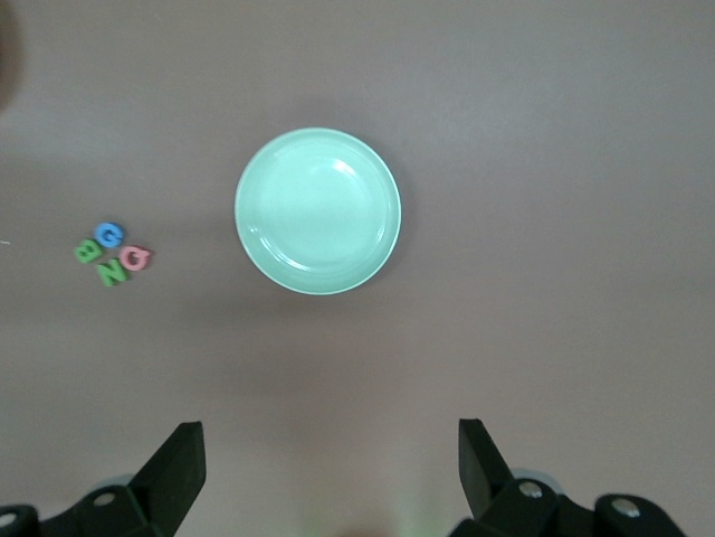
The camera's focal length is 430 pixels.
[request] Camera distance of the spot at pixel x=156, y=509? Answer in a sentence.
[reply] The spot at pixel x=156, y=509 has a depth from the camera of 11.5 cm.
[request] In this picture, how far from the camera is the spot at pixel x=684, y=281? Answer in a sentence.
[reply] The camera is separated from the spot at pixel x=684, y=281 by 54.2 cm.
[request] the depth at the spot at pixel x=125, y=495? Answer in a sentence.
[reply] From the lens, the spot at pixel x=125, y=495 is about 10.6 cm away.
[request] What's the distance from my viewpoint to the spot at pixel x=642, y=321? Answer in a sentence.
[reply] The camera sees the spot at pixel x=642, y=321 at a depth of 55.6 cm.
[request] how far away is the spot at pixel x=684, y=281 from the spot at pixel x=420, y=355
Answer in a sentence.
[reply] The direct distance between the spot at pixel x=420, y=355 and the spot at pixel x=684, y=281 works out to 34.6 cm.
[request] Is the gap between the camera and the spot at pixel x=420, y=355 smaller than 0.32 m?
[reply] No
